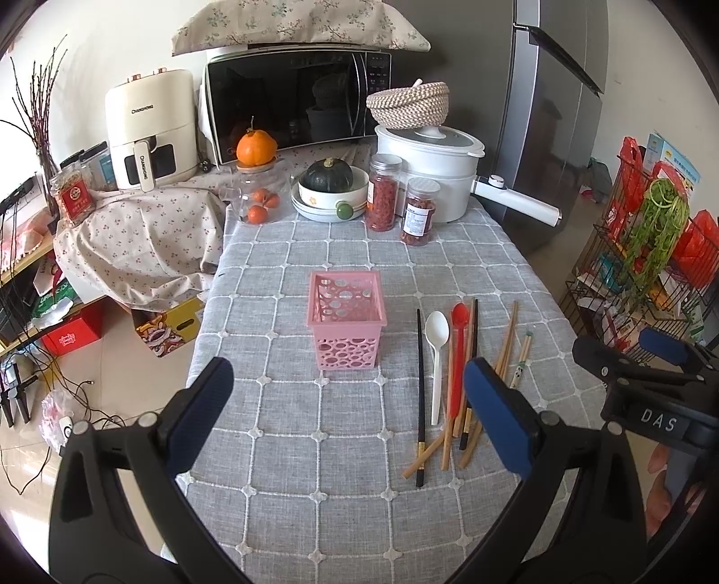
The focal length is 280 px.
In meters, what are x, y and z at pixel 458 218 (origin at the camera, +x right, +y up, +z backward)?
(0.252, 0.145, -0.580)

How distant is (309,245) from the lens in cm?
50.6

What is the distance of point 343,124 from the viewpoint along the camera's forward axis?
0.617m

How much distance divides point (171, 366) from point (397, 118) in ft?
2.707

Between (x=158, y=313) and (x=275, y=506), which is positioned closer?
(x=275, y=506)

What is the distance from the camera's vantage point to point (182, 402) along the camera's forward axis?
0.236ft

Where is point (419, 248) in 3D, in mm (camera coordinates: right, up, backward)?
(135, 65, -506)

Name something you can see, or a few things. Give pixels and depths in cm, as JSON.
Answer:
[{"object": "pink perforated basket", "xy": [346, 325], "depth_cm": 26.1}, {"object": "air fryer", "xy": [150, 130], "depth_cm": 42.2}, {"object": "red spoon", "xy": [457, 354], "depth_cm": 32.6}, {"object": "grey checked tablecloth", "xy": [315, 494], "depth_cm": 21.5}, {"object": "white spoon", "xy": [436, 350], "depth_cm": 33.7}, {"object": "squash", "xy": [327, 188], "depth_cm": 52.2}]

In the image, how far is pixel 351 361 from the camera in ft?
1.027

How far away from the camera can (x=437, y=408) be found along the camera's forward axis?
0.924ft

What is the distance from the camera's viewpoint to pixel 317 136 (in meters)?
0.608

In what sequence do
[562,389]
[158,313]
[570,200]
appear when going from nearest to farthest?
[562,389], [158,313], [570,200]

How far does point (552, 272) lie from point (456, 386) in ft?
3.203

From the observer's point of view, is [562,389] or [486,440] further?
[562,389]

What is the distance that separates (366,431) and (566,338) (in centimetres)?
35.1

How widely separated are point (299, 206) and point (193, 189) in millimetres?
263

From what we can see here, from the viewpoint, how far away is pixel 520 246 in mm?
850

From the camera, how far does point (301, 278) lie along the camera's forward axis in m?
0.443
